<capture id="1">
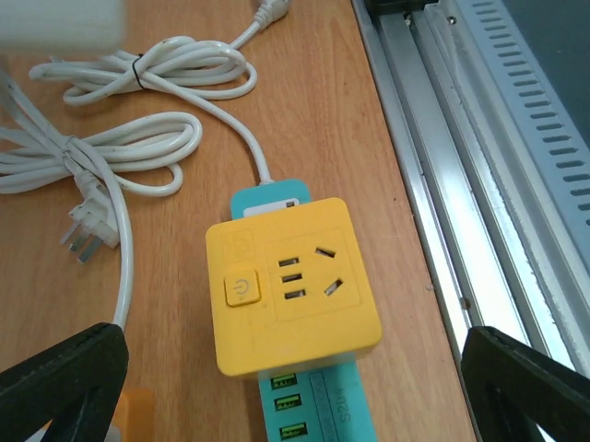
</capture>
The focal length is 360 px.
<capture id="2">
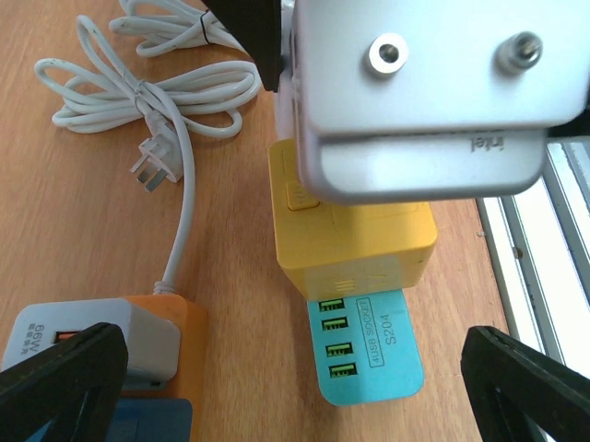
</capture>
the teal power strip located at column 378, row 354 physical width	4.8 cm
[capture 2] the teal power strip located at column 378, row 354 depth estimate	16.8 cm
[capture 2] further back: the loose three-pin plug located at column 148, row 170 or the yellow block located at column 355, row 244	The loose three-pin plug
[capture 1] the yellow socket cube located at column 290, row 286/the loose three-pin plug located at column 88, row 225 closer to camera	The yellow socket cube
